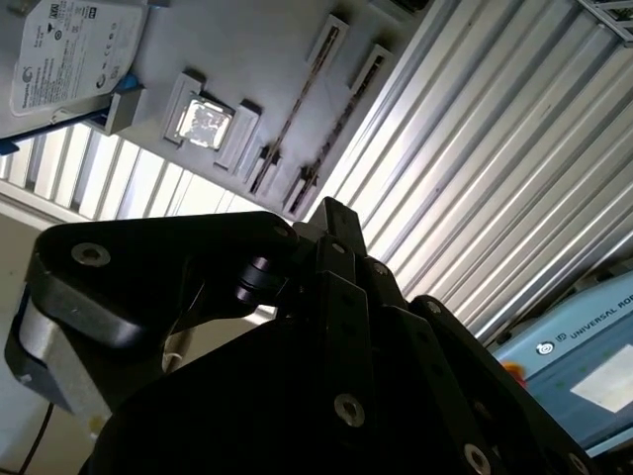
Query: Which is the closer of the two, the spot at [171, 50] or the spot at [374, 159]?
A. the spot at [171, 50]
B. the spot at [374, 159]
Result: A. the spot at [171, 50]
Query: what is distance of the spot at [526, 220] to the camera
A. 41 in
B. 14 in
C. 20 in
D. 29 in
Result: B. 14 in
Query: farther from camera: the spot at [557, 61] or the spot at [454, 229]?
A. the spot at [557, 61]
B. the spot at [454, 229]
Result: B. the spot at [454, 229]
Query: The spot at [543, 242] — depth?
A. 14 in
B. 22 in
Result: A. 14 in
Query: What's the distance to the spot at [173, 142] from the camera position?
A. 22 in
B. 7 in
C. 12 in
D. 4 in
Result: C. 12 in
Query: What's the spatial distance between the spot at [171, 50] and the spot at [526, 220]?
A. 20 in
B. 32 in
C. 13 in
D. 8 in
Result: C. 13 in
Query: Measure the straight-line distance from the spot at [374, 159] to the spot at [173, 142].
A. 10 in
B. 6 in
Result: B. 6 in
